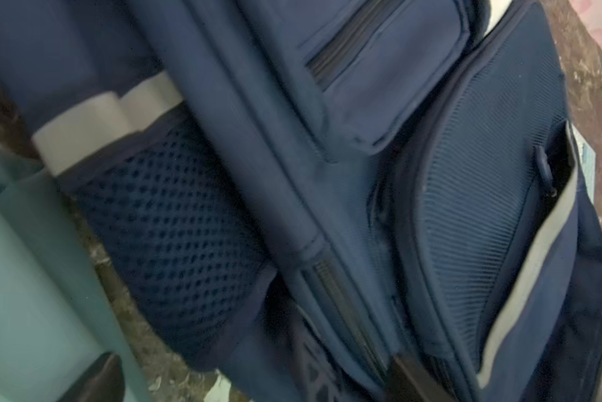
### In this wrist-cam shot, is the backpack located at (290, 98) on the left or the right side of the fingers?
Right

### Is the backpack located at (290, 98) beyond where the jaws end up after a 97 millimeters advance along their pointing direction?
No

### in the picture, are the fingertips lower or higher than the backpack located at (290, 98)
Lower

